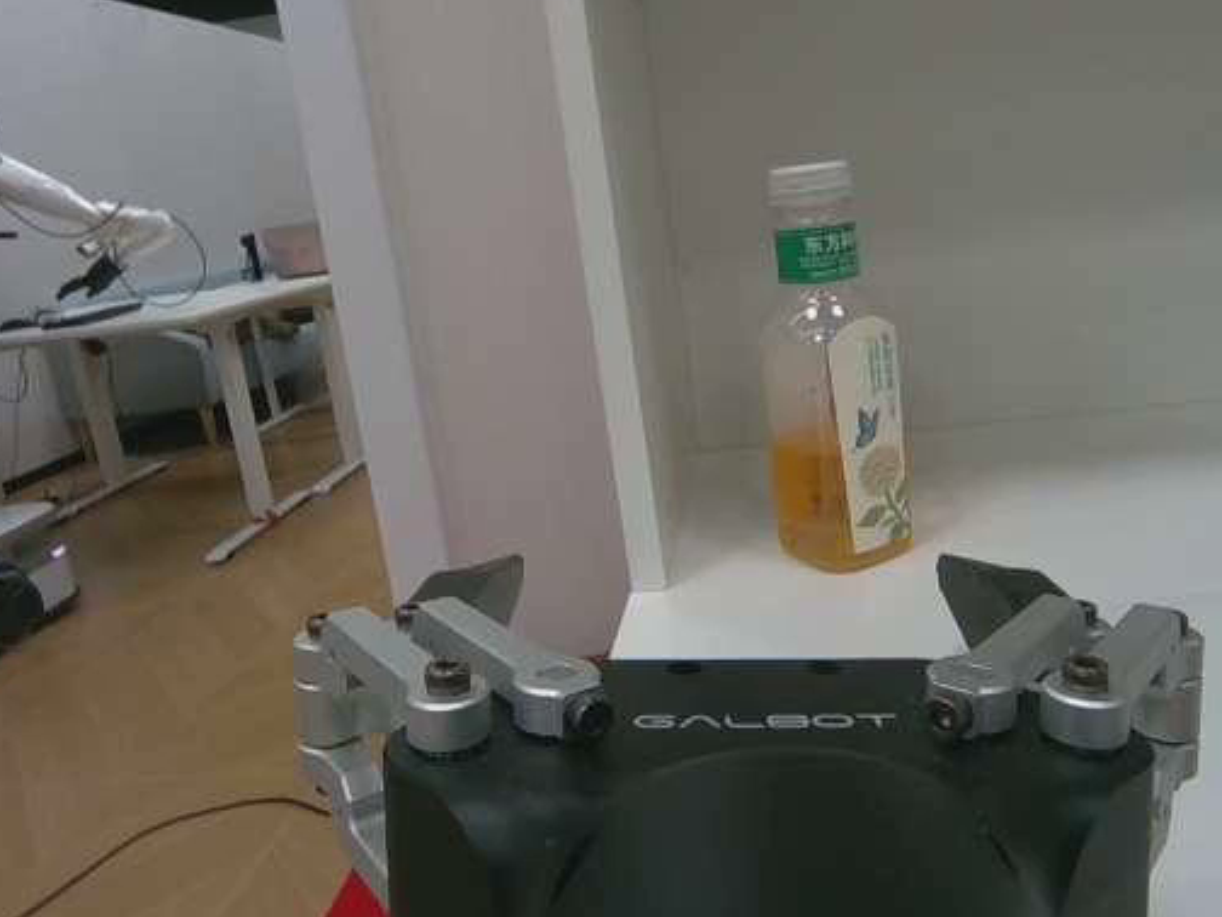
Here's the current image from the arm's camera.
Lengthwise, the bottle at (830,355) comes in at around 20 centimeters.
From the image, the width of the bottle at (830,355) is estimated at 7 centimeters.
The z-distance from the camera to the bottle at (830,355) is 46 centimeters.
